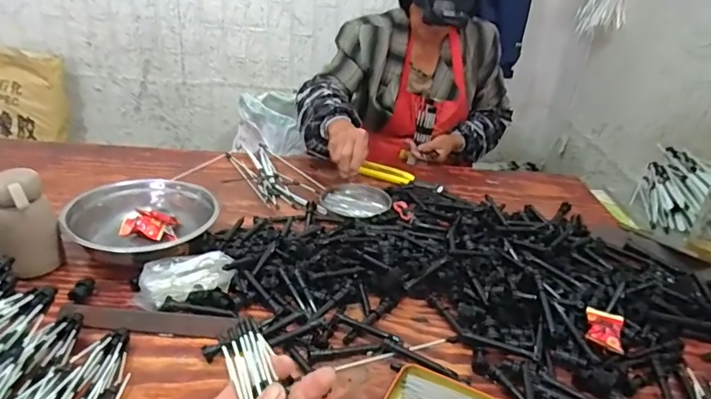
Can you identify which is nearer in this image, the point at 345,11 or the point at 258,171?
the point at 258,171

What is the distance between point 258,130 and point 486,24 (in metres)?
0.819

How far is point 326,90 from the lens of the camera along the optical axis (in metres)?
1.207

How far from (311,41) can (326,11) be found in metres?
0.126

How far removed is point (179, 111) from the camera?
6.902 ft

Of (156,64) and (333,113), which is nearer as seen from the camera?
(333,113)

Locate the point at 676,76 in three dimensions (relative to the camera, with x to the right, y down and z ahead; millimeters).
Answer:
(855, -328, 1334)

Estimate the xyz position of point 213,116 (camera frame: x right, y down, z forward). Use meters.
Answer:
(-0.596, -0.350, 2.108)

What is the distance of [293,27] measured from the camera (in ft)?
6.359

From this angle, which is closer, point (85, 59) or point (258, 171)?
point (258, 171)

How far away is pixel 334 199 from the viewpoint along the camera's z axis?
99.8 centimetres

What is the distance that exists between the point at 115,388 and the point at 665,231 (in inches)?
40.13

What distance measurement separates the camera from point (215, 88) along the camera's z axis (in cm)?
202.1

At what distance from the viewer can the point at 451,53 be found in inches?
54.62

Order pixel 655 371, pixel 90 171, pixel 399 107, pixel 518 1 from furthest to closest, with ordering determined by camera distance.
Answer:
pixel 518 1, pixel 399 107, pixel 90 171, pixel 655 371

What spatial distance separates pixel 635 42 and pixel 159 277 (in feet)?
4.950

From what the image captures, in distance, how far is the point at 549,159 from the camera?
2.054 metres

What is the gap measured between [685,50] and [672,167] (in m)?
0.342

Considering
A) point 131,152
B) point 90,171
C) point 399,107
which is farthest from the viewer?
point 399,107

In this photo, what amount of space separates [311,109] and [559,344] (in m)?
0.761

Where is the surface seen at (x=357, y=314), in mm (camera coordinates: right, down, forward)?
(2, 163, 711)

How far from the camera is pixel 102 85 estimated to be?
203.8 cm

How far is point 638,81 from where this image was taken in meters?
1.524
